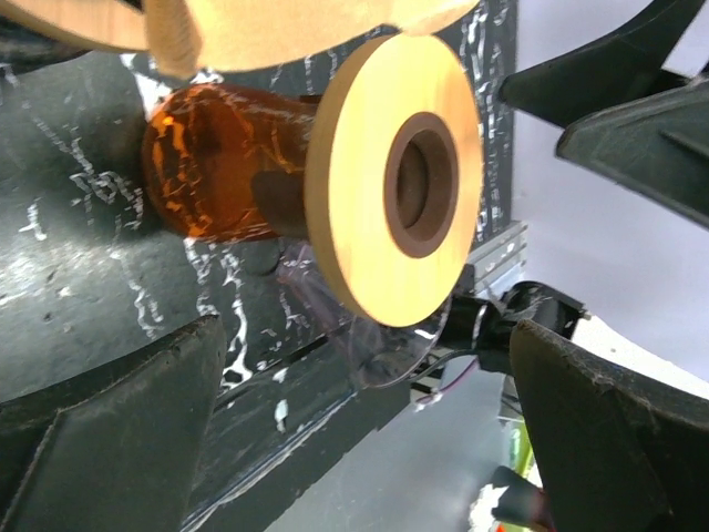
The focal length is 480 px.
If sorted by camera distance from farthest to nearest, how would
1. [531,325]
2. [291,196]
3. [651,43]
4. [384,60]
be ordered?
[651,43] > [291,196] > [384,60] > [531,325]

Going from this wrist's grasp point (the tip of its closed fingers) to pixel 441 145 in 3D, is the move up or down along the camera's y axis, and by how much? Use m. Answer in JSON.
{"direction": "up", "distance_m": 0.072}

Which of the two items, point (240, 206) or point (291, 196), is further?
point (240, 206)

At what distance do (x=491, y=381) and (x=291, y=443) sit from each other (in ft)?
1.45

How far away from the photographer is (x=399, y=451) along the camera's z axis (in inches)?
20.54

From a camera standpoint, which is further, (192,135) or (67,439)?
(192,135)

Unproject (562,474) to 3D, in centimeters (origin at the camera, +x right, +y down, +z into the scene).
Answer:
(4.9, 4.9, 10.9)

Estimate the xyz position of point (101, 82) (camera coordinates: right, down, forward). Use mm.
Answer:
(-119, -87, 230)

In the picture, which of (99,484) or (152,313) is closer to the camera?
(99,484)

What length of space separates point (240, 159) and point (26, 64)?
96 mm

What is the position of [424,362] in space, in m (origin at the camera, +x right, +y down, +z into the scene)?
(0.078, 0.107, 0.524)

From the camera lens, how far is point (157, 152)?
10.09 inches

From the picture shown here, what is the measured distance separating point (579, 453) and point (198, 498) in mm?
285

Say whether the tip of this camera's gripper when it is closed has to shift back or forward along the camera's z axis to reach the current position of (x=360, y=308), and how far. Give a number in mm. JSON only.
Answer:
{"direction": "forward", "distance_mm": 33}

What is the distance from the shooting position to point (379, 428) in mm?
482

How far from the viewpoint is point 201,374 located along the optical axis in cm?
13.2

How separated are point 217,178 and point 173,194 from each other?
0.085 feet

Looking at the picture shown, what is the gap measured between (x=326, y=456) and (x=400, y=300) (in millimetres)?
266

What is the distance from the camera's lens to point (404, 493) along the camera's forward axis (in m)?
0.55

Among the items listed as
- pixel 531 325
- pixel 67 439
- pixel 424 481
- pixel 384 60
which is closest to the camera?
pixel 67 439

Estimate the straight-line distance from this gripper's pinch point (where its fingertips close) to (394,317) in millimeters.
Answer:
52

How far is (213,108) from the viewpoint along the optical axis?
26.4 centimetres

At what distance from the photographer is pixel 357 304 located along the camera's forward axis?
180mm

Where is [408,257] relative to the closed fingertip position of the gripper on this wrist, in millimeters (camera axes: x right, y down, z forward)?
(19, -23, 50)

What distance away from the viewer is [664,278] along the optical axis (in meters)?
0.63

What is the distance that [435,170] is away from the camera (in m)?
0.22

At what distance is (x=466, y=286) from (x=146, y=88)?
43.5 cm
